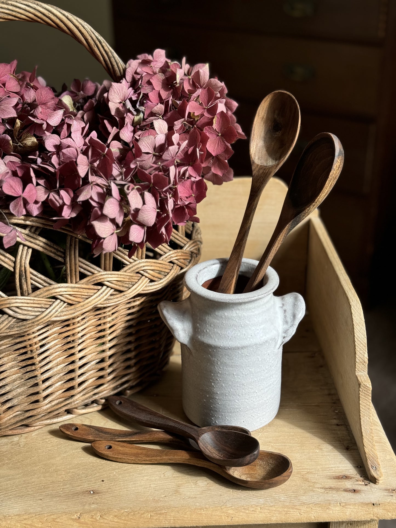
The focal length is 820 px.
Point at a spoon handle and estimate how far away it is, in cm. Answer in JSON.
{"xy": [120, 435], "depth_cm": 75.4}
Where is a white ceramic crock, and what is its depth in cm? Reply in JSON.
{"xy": [231, 347], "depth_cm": 72.2}
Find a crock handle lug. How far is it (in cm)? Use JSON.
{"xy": [291, 313], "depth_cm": 75.6}
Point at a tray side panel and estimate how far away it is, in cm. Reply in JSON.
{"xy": [341, 338], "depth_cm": 79.6}
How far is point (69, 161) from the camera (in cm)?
68.7
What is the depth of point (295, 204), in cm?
73.6
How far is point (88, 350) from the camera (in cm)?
76.0
